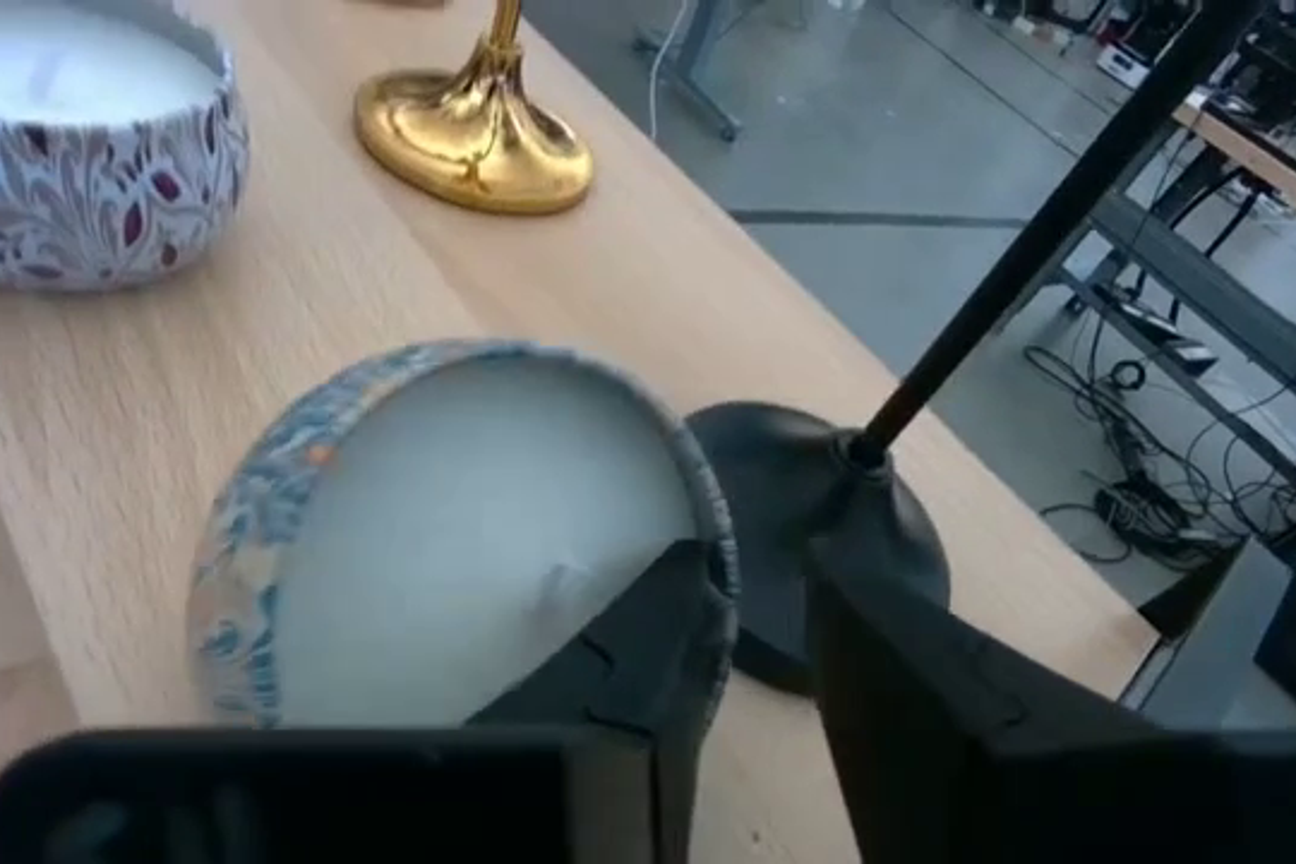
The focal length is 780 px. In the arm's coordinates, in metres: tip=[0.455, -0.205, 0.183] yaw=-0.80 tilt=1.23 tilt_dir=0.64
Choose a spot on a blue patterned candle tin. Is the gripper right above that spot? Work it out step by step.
Blue patterned candle tin: at (459, 529)
Where the gripper would land: (673, 685)
Gap right in the image ≈ -0.040 m
Gap up in the image ≈ -0.006 m (as if seen from straight overhead; perspective puts the point's pixel above the landing spot)
Image right, in the arm's axes = (cos(yaw), sin(yaw)) = (cos(-0.80), sin(-0.80)) = (0.697, -0.717)
Image up, in the arm's axes = (-sin(yaw), cos(yaw)) = (0.717, 0.697)
Move = gap right * image right + gap up * image up = -0.040 * (0.697, -0.717) + (-0.006) * (0.717, 0.697) = (-0.032, 0.024) m
New position = tip + move = (0.455, -0.205) + (-0.032, 0.024) = (0.423, -0.181) m
Distance to move = sqrt((-0.032)^2 + 0.024^2) = 0.040 m
Lined up (within 0.02 m)? 0.040 >= 0.02, so no
